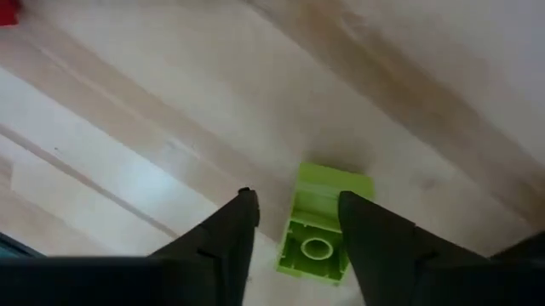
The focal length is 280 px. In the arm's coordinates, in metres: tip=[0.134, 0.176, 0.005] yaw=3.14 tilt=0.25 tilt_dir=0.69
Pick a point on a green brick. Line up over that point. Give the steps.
Green brick: at (322, 223)
Where the gripper would land: (300, 193)
Error right in the image ≈ 0.010 m
Error up in the image ≈ -0.010 m
Image right, in the arm's axes = (cos(yaw), sin(yaw)) = (cos(3.14), sin(3.14)) = (-1.000, 0.002)
Image up, in the arm's axes = (-sin(yaw), cos(yaw)) = (-0.002, -1.000)
Move = error right × image right + error up × image up = 0.010 × (-1.000, 0.002) + (-0.010) × (-0.002, -1.000) = (-0.010, 0.010) m
Target = tip + move = (0.134, 0.176) + (-0.010, 0.010) = (0.124, 0.186) m
Length of the move = √((-0.010)² + 0.010²) = 0.014 m
Lined up already (within 0.02 m)? 0.014 < 0.02, so yes
